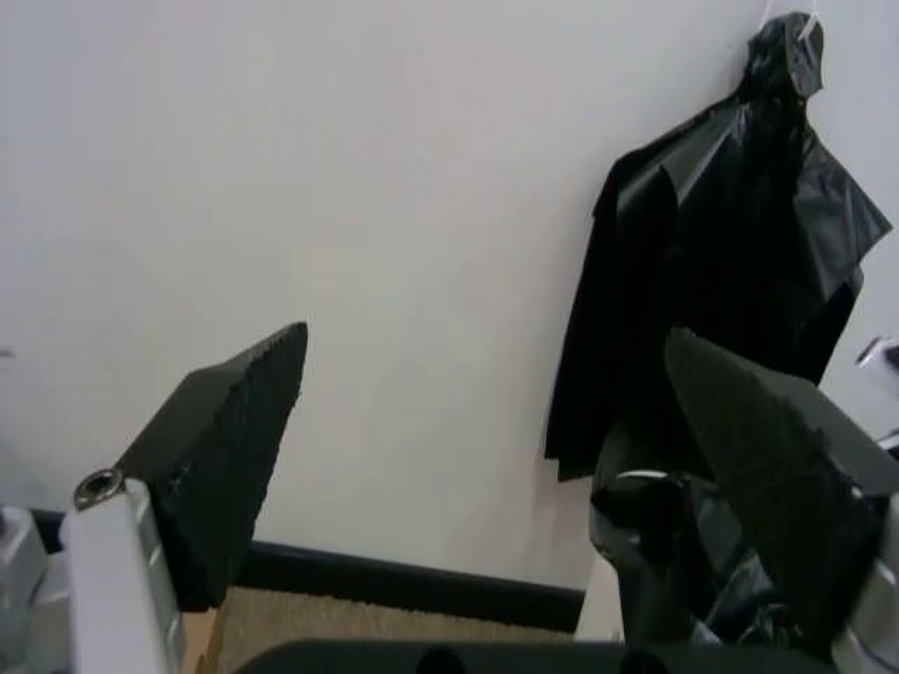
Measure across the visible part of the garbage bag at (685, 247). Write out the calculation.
Real size ≈ 27.9 cm
Opposite edges: (595, 206), (845, 322)
Size in pixels = √((845 - 595)² + (322 - 206)²) = 276 px
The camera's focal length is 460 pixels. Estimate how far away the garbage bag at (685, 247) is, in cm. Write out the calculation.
Depth = focal length · real size / size in pixels = 460 · 27.9 / 276 = 46.5 cm
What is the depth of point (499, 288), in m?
0.517
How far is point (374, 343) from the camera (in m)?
0.513
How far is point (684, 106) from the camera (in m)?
0.490
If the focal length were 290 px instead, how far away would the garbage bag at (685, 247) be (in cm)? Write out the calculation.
Depth = focal length · real size / size in pixels = 290 · 27.9 / 276 = 29.3 cm
